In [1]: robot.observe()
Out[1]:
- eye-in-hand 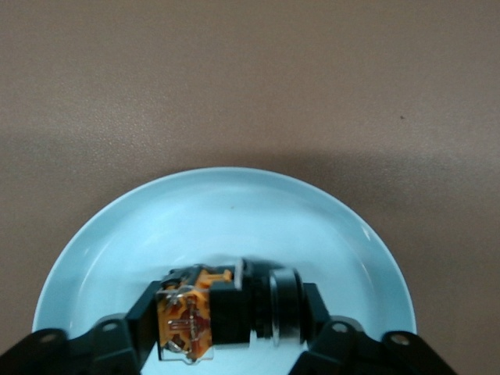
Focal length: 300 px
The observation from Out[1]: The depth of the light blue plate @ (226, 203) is 5.9 inches.
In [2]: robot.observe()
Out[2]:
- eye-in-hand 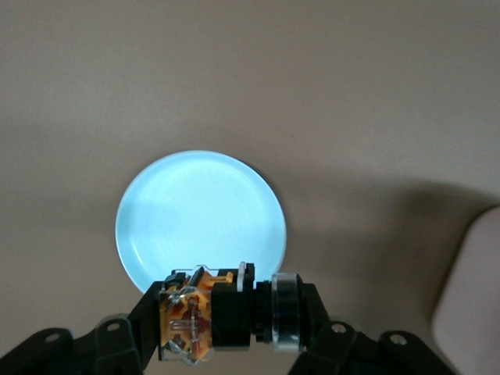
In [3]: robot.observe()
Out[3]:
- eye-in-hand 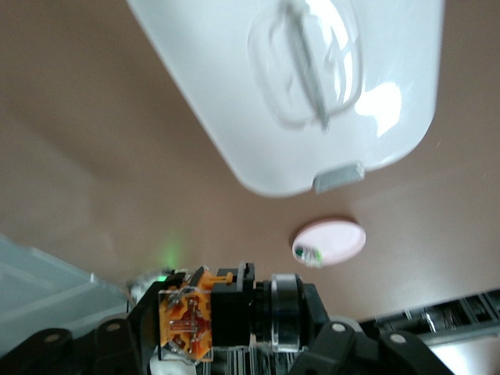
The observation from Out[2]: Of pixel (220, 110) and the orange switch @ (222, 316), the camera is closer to the orange switch @ (222, 316).
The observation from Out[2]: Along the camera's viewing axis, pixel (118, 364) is 3.3 inches out.
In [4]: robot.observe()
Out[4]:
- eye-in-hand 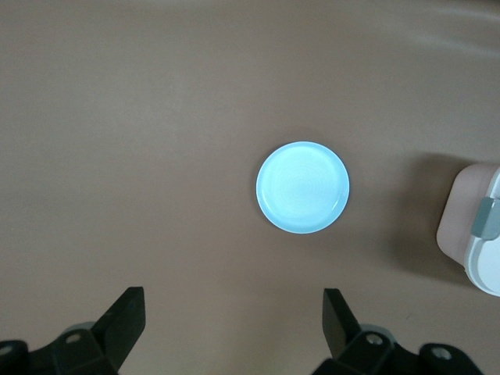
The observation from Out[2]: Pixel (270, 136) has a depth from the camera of 13.2 inches.
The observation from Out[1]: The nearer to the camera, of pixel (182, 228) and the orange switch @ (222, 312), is the orange switch @ (222, 312).
